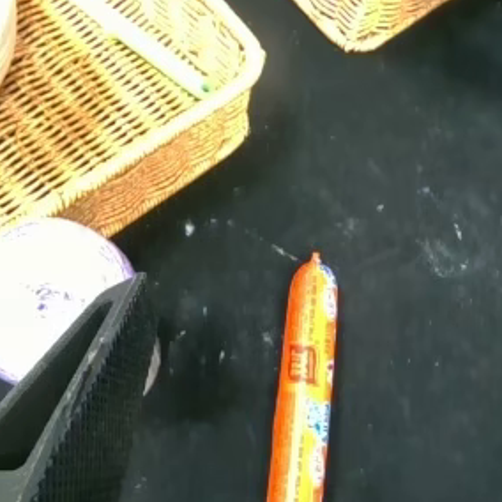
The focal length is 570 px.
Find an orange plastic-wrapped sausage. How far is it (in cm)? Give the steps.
Location: (297, 476)
Edge pixels: (277, 415), (328, 420)
Apparent span = √((328 − 277)² + (420 − 415)²) = 51 px
Real span ≈ 2.7 cm
Depth = focal length × real span / apparent span = 570 × 2.7 / 51 = 30.2 cm
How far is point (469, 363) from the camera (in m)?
0.36
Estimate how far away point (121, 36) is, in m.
0.36
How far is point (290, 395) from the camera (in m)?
0.31
